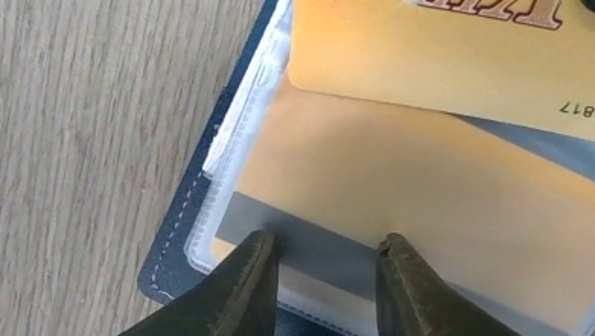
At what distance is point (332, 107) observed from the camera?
13.8 cm

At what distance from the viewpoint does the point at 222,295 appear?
103 millimetres

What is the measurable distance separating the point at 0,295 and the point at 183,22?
8.9 cm

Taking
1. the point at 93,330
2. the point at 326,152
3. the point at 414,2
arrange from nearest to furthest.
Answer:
1. the point at 414,2
2. the point at 326,152
3. the point at 93,330

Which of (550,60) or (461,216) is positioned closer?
(550,60)

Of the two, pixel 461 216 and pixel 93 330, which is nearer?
pixel 461 216

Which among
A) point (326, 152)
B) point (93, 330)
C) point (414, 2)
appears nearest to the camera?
point (414, 2)

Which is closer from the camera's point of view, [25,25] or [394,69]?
[394,69]

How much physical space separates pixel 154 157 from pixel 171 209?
0.044 feet

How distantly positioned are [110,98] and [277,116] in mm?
41

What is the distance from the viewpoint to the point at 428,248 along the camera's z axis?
0.485 ft

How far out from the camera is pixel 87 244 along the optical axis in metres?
0.168

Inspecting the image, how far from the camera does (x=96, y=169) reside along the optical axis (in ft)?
0.528

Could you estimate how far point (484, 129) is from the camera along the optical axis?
13.5cm

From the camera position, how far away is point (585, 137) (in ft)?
0.422

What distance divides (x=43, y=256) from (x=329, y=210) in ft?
0.250

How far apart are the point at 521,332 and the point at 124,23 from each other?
0.378ft

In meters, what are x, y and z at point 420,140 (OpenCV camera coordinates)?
(0.026, -0.006, 0.138)

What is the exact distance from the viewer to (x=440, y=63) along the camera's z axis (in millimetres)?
126

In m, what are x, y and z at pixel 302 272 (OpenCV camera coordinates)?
(0.001, 0.025, 0.156)

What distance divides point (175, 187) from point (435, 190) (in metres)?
0.062

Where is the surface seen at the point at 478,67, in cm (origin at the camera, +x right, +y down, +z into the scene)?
(3.5, -1.9, 12.5)

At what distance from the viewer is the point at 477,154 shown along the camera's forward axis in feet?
0.450
